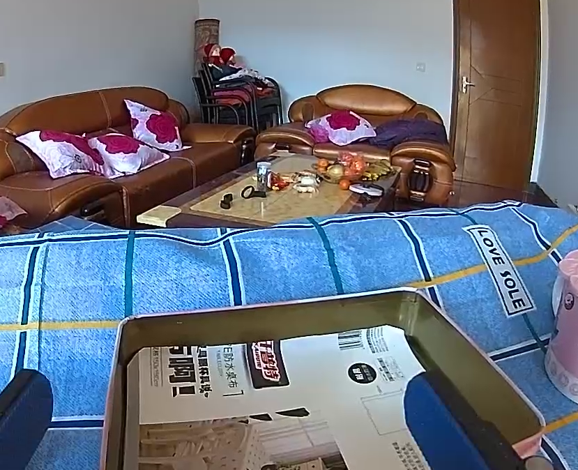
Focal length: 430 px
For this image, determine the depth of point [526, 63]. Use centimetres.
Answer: 344.5 cm
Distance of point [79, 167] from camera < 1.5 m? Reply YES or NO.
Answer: NO
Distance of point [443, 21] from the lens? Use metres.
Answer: 3.542 m
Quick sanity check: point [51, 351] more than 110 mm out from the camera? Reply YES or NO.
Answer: YES
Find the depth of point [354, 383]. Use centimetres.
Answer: 26.2 cm
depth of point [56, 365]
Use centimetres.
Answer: 24.6 cm
